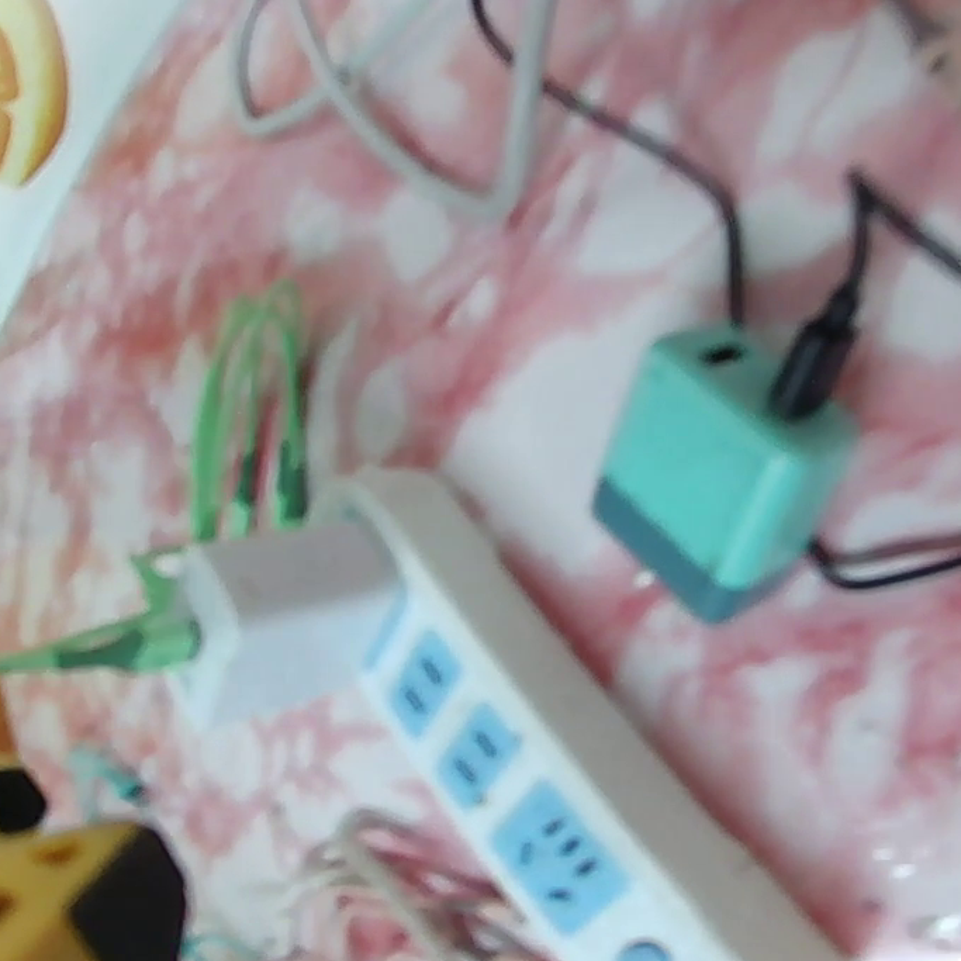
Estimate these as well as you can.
Suppose the planner flips the frame vertically. Which side, left or right, holds the green lead located at (96, 646)? Left
If the arm swaps the places of the white block located at (284, 607) and the green lead located at (96, 646), which way does the green lead located at (96, 646) travel in the image, right or left? Right
